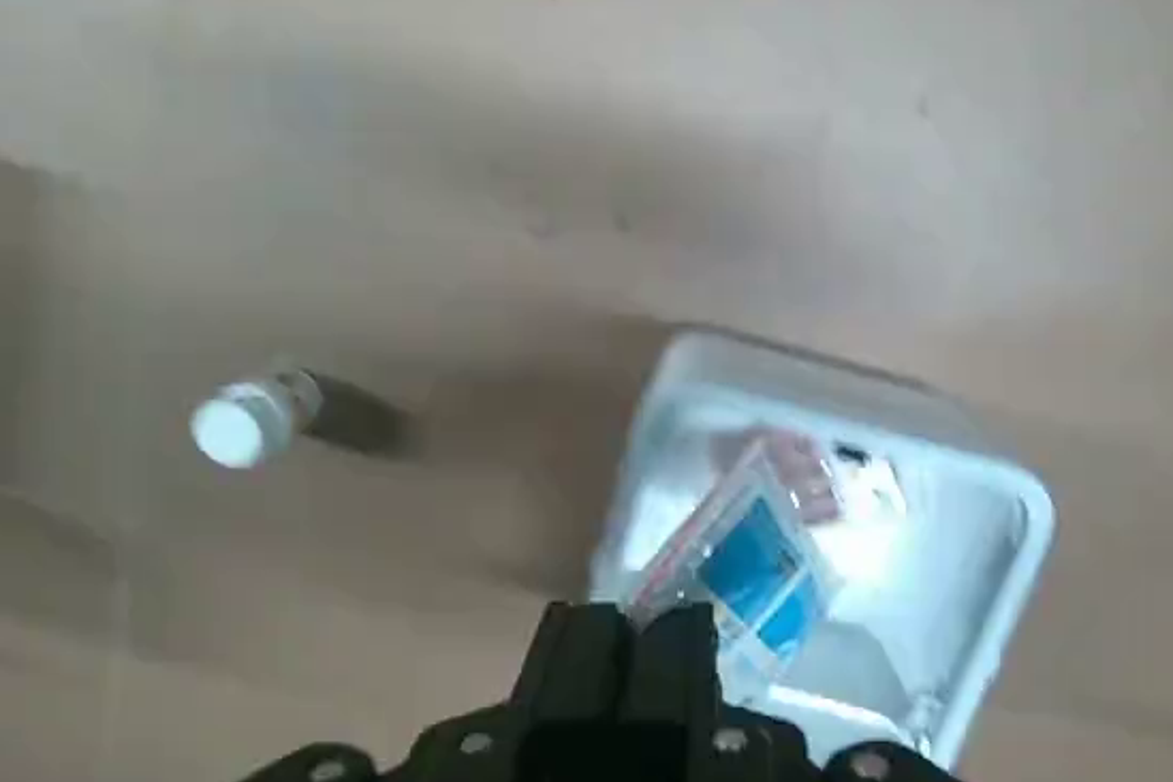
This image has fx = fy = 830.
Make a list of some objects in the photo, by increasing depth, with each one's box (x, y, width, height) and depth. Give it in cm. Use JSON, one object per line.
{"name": "white capped bottle", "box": [190, 370, 135, 100], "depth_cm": 34.5}
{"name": "white plastic tray", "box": [592, 331, 463, 438], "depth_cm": 35.6}

